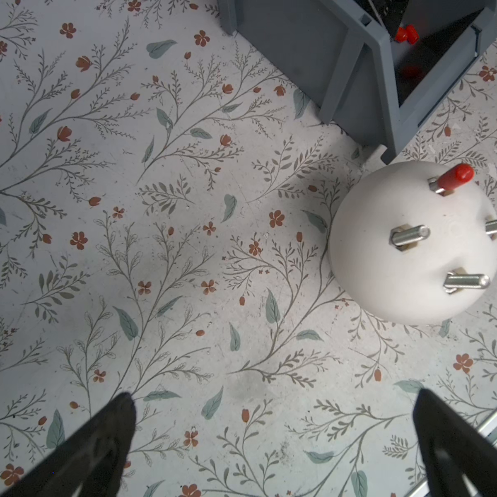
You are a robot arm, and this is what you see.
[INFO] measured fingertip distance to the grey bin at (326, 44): 24.3 centimeters
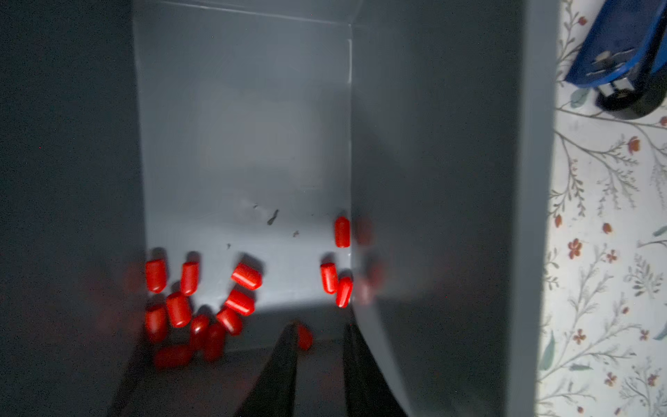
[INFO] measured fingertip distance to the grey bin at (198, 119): 13.2 centimeters
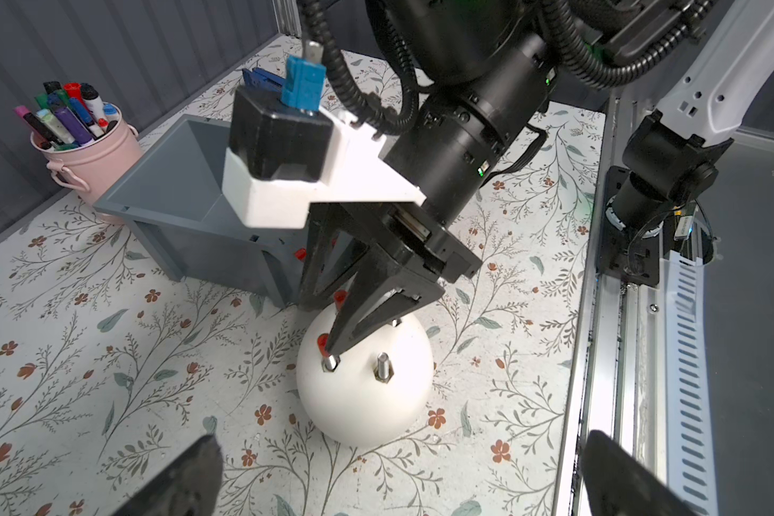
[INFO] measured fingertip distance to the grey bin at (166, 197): 43.9 centimeters
